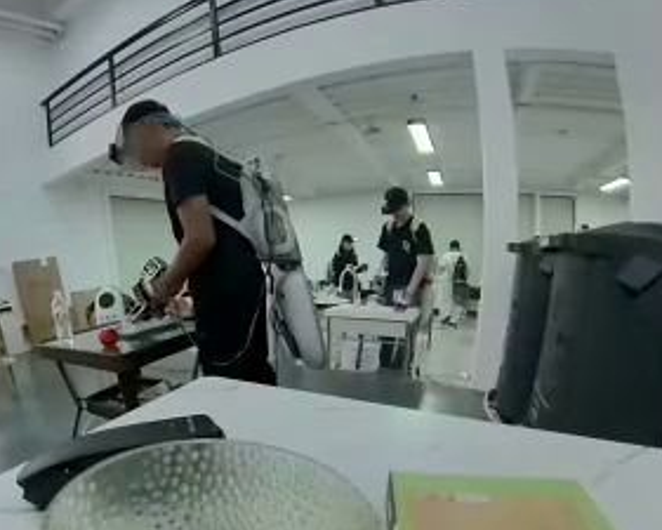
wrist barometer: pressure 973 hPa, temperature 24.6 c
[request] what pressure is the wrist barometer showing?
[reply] 973 hPa
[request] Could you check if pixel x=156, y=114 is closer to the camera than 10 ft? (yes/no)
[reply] yes
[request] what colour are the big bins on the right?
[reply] they're dark grey, almost black.
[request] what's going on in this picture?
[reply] several people in dark clothes and caps are standing and working at tables in a big white room with a railing up above, and one near the front wears a bulky pack on their back.
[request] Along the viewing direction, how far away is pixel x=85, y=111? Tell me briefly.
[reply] In camera coordinates, pixel x=85, y=111 has a depth of 13.4 ft.
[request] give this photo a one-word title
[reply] workshop
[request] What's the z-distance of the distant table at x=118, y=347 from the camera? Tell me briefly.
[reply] The distance between the lens and the distant table at x=118, y=347 is 3.7 ft.
